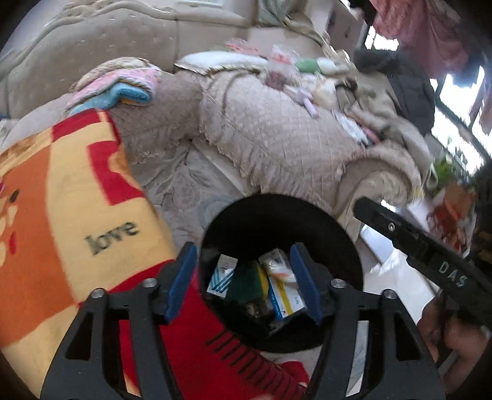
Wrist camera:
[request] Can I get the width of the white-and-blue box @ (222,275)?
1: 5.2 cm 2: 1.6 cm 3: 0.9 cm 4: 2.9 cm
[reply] 4: 2.9 cm
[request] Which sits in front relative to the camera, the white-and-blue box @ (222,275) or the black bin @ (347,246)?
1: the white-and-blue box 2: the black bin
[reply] 2: the black bin
